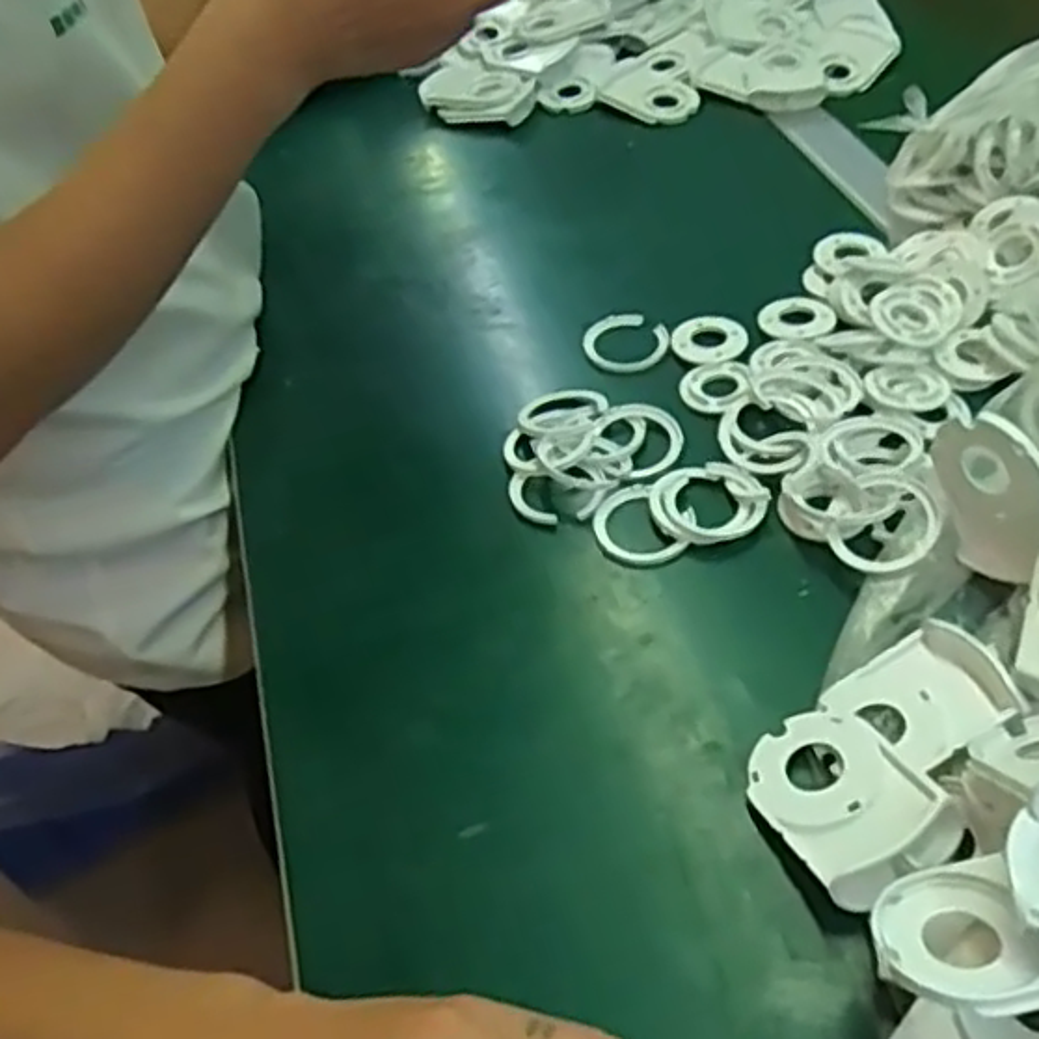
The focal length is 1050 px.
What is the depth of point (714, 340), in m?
0.637
